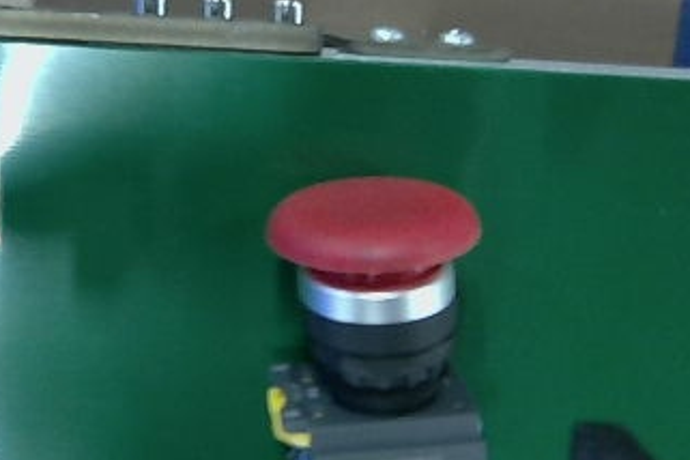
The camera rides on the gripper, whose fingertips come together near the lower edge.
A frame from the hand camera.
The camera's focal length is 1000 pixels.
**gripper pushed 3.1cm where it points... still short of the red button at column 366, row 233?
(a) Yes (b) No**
(a) Yes

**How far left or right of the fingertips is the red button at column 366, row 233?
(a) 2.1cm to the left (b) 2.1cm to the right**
(b) 2.1cm to the right

